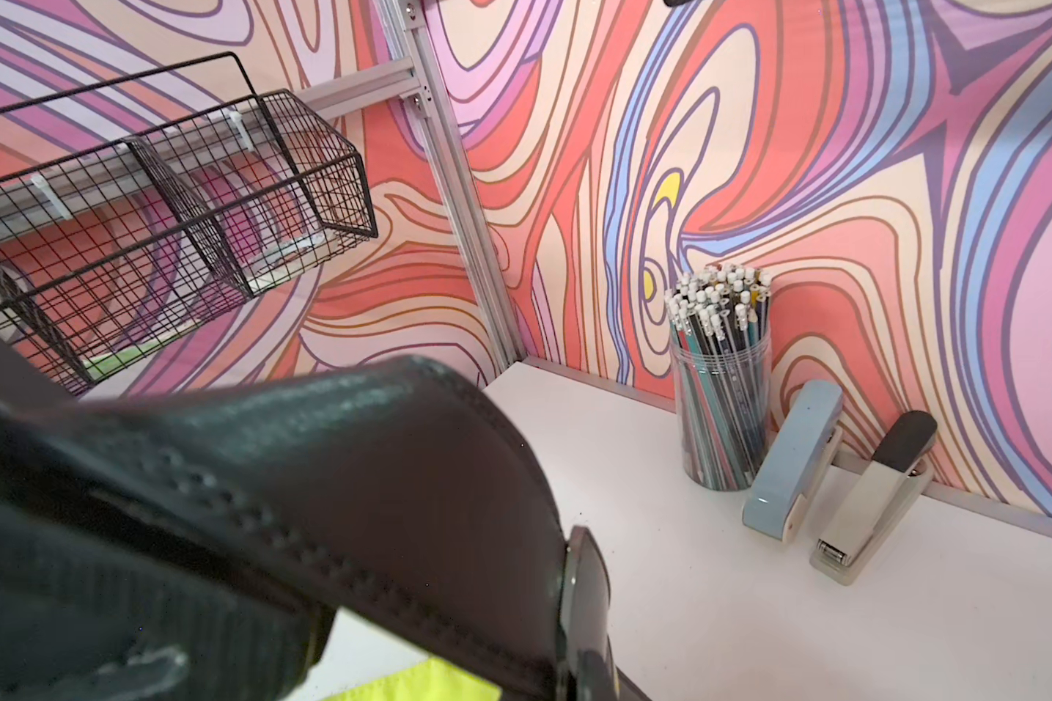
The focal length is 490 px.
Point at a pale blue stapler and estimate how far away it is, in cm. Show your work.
Pixel: (808, 439)
Edges: (762, 531), (836, 384)
Apparent span = √((836 - 762)² + (531 - 384)²) = 165 px
Real span ≈ 15.1 cm
Distance from the camera = focal length × real span / apparent span = 490 × 15.1 / 165 = 44.8 cm
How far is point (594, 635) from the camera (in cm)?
10.0
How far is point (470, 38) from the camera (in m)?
0.549
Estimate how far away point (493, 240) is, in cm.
71.4
